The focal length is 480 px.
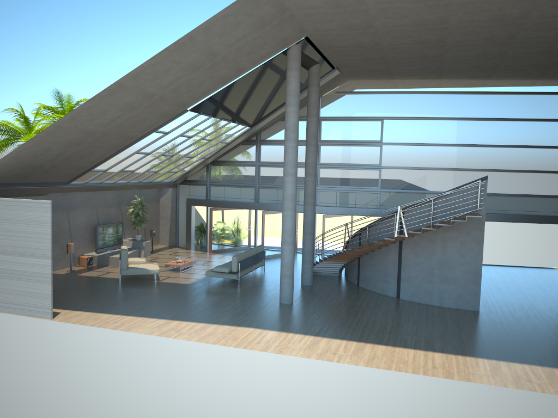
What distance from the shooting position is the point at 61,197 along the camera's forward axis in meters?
16.5

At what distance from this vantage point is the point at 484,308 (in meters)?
13.3

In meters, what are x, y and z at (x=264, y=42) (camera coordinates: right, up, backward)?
(-0.36, 4.04, -11.68)

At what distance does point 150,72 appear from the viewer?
1053 cm

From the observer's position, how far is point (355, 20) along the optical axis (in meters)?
11.2

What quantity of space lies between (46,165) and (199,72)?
4.96 metres

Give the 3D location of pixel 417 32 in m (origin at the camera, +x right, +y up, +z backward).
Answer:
(3.43, 4.38, -11.96)

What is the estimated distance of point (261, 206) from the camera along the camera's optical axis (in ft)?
64.6

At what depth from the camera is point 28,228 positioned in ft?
36.8

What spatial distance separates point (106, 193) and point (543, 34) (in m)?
15.3

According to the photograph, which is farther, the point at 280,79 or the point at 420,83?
the point at 420,83

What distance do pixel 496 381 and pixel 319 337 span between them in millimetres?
3576

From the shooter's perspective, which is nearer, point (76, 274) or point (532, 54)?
point (532, 54)

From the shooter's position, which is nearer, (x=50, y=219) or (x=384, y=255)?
(x=50, y=219)

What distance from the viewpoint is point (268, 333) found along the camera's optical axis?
1070 centimetres

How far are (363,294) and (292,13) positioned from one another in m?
8.12

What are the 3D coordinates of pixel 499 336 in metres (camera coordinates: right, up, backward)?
(5.00, -2.89, -10.94)

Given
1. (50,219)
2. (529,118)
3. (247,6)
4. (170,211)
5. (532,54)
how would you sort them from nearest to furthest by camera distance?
(247,6) → (50,219) → (532,54) → (529,118) → (170,211)

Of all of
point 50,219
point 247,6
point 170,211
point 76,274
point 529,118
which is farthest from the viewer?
point 170,211

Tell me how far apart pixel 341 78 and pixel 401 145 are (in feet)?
11.0

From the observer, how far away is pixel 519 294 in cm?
1502

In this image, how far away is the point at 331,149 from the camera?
18.9 metres

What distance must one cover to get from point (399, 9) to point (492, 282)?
10351mm
